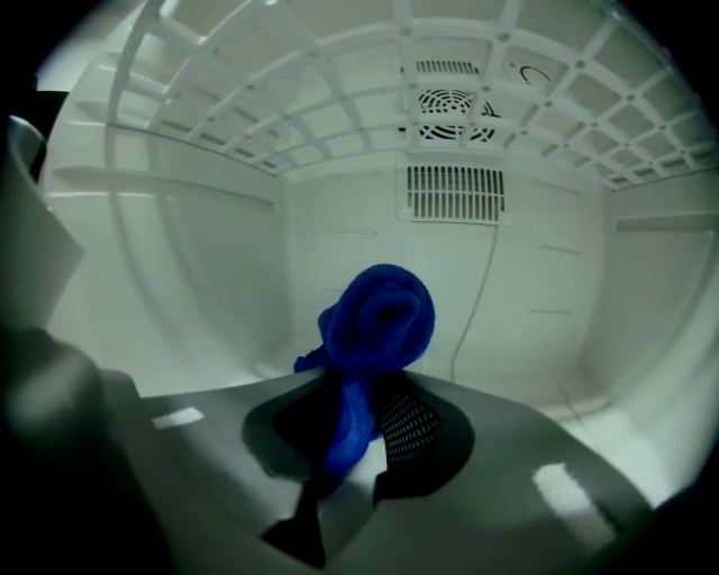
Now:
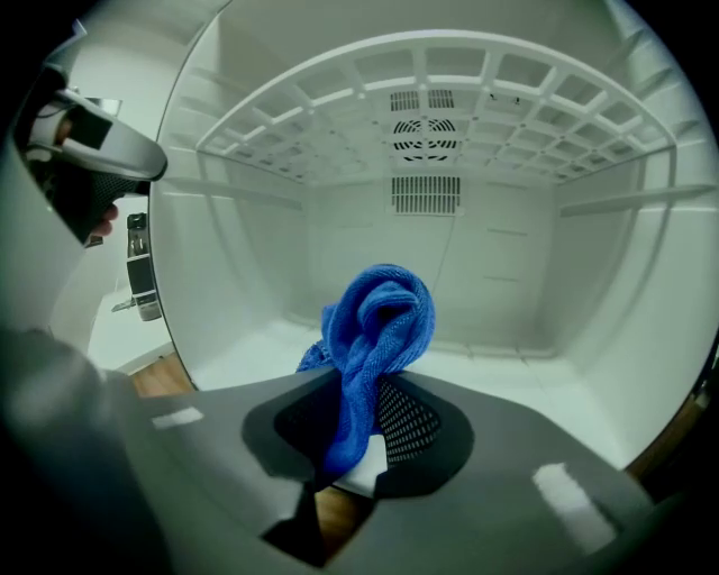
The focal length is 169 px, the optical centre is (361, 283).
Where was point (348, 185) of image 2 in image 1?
[343, 178]
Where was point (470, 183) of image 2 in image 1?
[515, 181]
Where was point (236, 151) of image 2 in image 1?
[161, 120]
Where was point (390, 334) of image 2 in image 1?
moved
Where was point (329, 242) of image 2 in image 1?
[315, 259]
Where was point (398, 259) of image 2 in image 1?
hidden
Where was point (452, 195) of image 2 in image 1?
[493, 196]
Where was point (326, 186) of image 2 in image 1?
[311, 181]
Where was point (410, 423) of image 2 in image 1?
on the gripper
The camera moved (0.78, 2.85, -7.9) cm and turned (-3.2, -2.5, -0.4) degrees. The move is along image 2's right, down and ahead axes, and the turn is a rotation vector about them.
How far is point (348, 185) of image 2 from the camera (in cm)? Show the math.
Same point in image 1: (343, 178)
Lens distortion: too large to triangulate
Depth ≈ 23.0 cm
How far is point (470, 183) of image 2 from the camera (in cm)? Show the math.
Same point in image 1: (515, 181)
Lens distortion: too large to triangulate
Depth ≈ 17.6 cm
